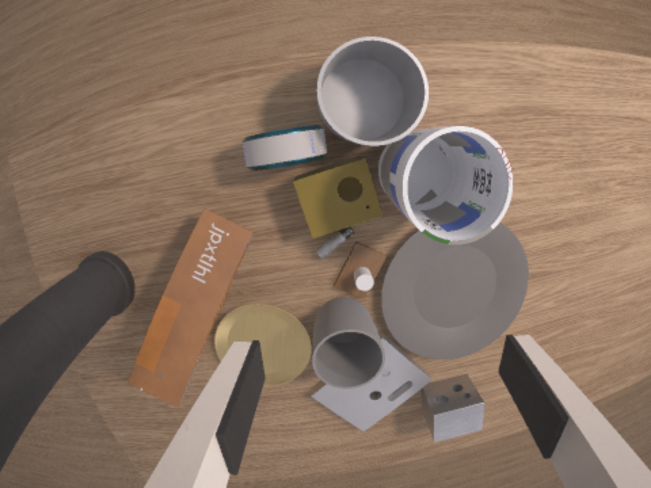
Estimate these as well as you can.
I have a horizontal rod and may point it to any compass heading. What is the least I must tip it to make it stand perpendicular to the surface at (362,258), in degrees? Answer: 90°
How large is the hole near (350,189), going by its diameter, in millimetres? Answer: 26 mm
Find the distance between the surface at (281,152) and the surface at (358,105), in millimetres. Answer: 126 mm
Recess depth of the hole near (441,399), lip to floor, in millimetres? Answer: 10 mm
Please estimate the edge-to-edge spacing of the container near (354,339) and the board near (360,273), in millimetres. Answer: 7 mm
